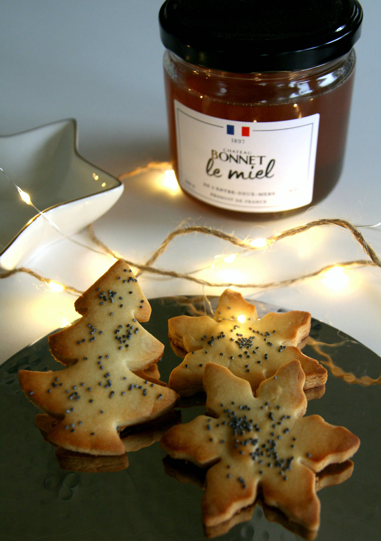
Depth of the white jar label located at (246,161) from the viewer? The distance from the camera to the white jar label located at (246,161) comes out to 36.7cm.
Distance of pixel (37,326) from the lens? Looking through the camera, pixel (37,326) is about 35.9cm away.
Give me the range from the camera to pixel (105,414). The image puts pixel (105,414) at a depth of 29.8cm.
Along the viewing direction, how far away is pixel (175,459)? In this image, the depth of pixel (175,459) is roughly 30.0cm.
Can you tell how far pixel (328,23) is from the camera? Pixel (328,23) sits 34.2cm from the camera.
